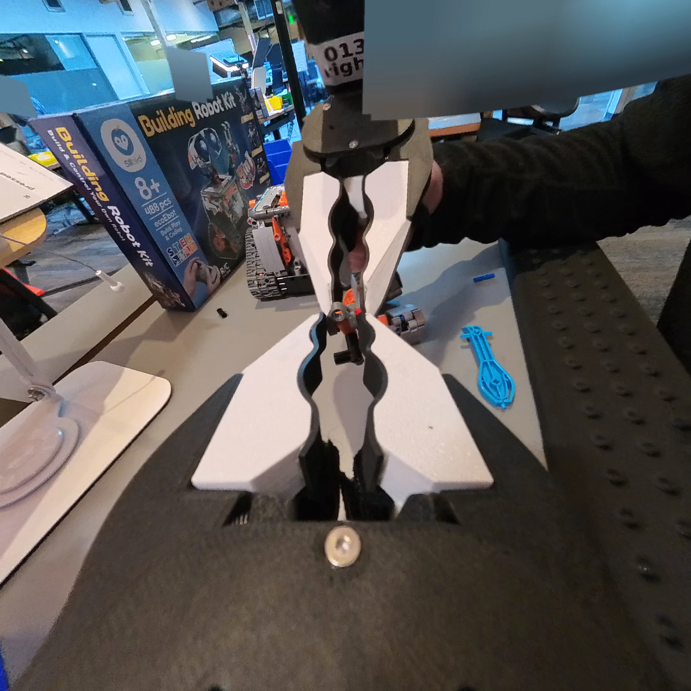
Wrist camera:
**Question:** Depth reading at the robot kit box seen at 149,209, in mm? Digits only.
**Answer:** 332

**Question:** quick q: point 52,516 farther from cam than the grey table seen at 231,336? True or false?
**Answer:** False.

**Question:** What's the 3D distance the grey table seen at 231,336 to the small grey block seen at 405,321, in mm? Digits only.
**Answer:** 217

**Question:** Please compare point 677,567 and the small grey block seen at 405,321 and say which is nearer to the camera.
**Answer:** point 677,567

**Question:** Checking: how far is point 321,346 from my camera right now, in mm? Digits only.
**Answer:** 120

**Question:** Give me the range from the camera to point 279,80. Give it in mm. Digits only.
**Answer:** 4076

**Question:** How far apart are the robot kit box seen at 149,209 and point 76,298 in real space, point to point, in mm? Digits only.
**Answer:** 2829

**Question:** Looking at this photo, would you say point 76,298 is nearer to the camera than point 242,175? True or false?
**Answer:** False.

